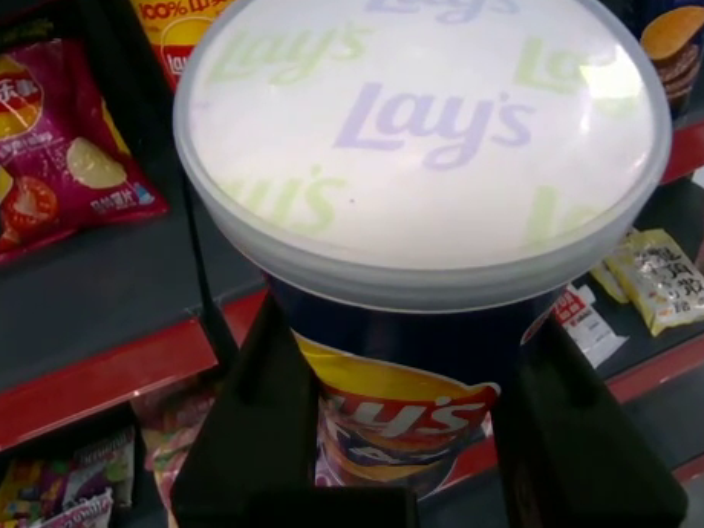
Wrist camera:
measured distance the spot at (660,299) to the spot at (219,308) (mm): 689
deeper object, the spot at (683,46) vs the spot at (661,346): spot at (661,346)
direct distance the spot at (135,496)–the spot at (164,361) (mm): 457
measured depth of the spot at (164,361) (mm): 368
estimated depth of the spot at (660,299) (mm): 757
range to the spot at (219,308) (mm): 372
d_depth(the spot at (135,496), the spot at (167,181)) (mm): 177
